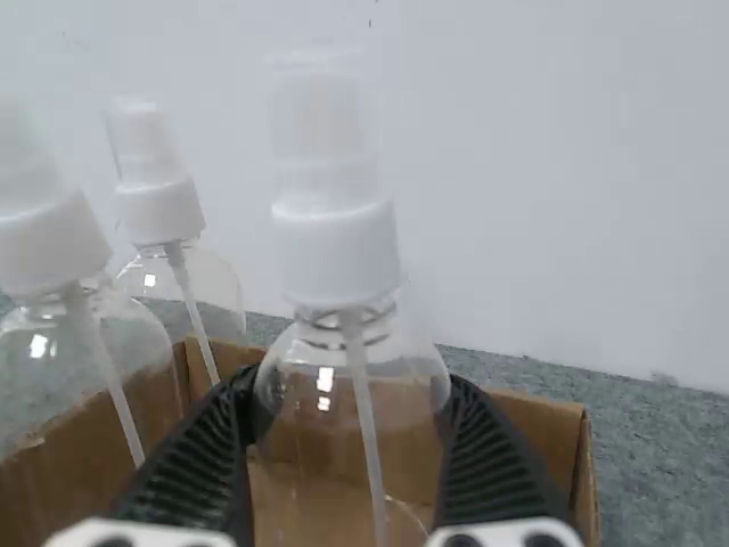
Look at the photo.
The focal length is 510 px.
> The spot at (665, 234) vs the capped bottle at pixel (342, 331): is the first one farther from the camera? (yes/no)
yes
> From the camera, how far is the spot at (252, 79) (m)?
Approximately 0.298 meters.
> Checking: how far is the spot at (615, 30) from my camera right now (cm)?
Close to 22.2 centimeters.
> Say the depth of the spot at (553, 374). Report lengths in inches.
It's roughly 11.1 inches from the lens.
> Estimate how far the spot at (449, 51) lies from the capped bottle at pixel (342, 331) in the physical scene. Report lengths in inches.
About 8.0 inches apart.
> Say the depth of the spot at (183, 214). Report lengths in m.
Its depth is about 0.151 meters.
